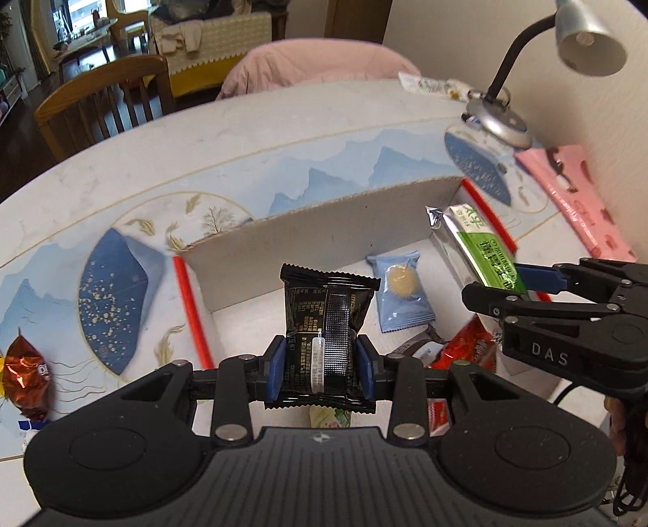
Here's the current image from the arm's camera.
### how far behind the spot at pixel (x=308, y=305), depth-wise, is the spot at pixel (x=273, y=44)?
44.1 cm farther.

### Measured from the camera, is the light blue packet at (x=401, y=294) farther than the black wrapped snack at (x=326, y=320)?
yes

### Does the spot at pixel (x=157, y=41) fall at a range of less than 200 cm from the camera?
yes

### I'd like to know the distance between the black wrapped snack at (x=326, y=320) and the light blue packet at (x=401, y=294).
It's about 18.2 cm.

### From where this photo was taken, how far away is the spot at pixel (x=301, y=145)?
The spot at pixel (x=301, y=145) sits about 43.0 cm away.

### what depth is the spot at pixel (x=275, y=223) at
It's about 22.5 cm away.

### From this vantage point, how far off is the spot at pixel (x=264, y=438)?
Looks like 5.8 cm.

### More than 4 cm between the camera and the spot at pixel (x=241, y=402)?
yes

